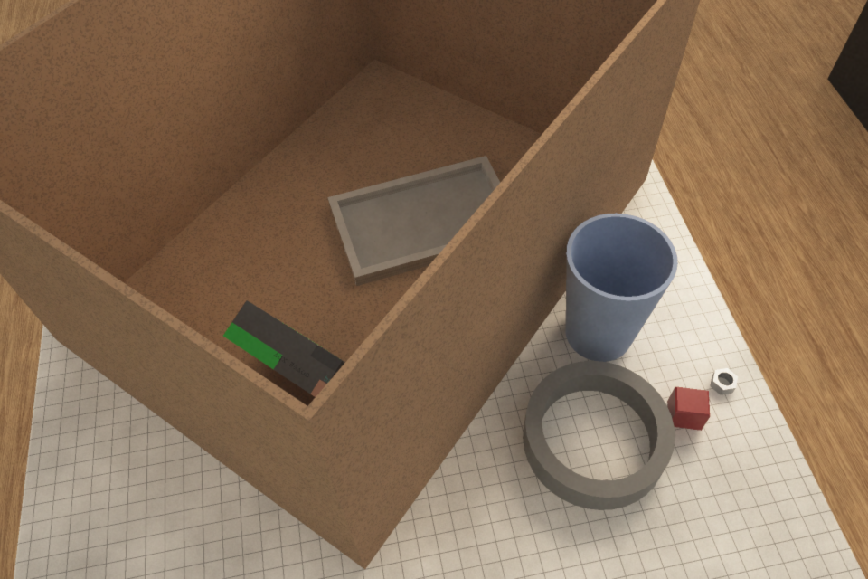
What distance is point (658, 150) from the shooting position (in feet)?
5.27

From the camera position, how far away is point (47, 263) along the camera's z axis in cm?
38.4

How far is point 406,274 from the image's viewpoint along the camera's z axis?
601 millimetres

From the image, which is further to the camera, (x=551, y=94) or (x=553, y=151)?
(x=551, y=94)

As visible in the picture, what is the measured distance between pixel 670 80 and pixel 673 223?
0.13 meters

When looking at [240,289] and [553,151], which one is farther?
[240,289]

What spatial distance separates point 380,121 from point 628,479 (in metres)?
0.40

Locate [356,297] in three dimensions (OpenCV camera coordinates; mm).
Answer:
(-61, 6, 590)

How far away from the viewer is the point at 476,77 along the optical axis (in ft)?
2.25

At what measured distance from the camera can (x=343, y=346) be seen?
0.56 m

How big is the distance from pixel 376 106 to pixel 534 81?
0.512 ft

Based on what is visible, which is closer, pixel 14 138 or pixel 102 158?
pixel 14 138

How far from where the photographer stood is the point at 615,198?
1.919 feet

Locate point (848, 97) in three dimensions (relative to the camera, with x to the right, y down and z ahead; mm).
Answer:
(912, -423, 1657)

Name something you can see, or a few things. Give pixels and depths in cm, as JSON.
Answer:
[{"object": "cup", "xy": [617, 270], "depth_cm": 54.6}, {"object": "block", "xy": [689, 408], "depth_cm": 50.6}]

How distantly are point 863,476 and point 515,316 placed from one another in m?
0.98

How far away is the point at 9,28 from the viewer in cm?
190.4

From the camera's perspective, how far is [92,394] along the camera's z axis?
1.804 feet
